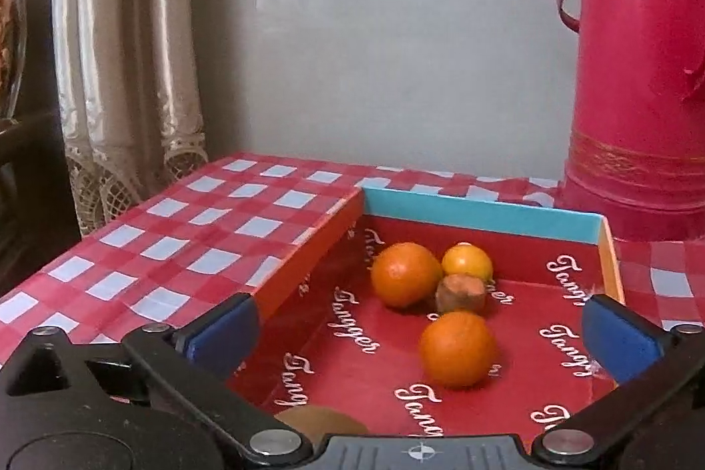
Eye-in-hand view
- Check whether the orange at <457, 345> measures more than 4 inches from side to side. Reply YES or NO.
- NO
- How far does the camera sit from the orange at <457, 345>? Reply in plain English.
- Looks like 9.1 inches.
